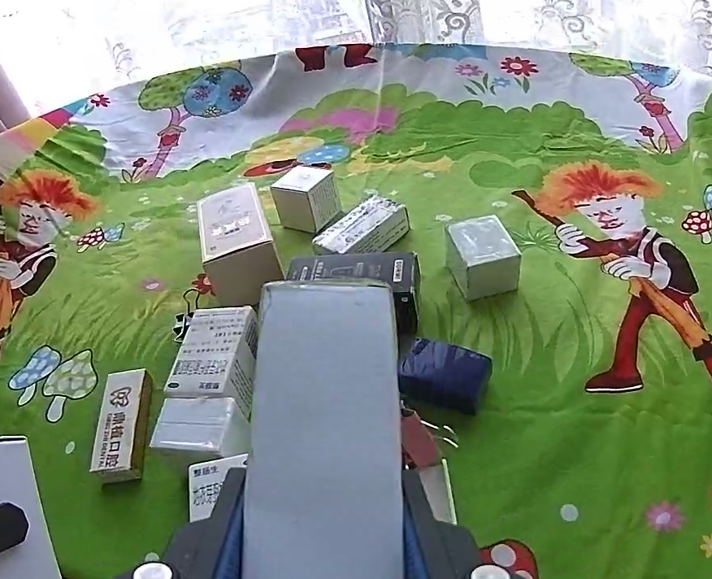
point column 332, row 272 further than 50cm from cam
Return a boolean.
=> False
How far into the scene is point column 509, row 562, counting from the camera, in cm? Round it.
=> Approx. 21cm
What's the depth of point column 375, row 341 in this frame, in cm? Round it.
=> Approx. 12cm
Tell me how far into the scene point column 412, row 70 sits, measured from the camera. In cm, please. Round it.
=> Approx. 57cm
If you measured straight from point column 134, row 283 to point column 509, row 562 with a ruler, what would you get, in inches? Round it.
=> Approx. 15in
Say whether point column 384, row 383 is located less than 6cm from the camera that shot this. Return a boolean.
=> False
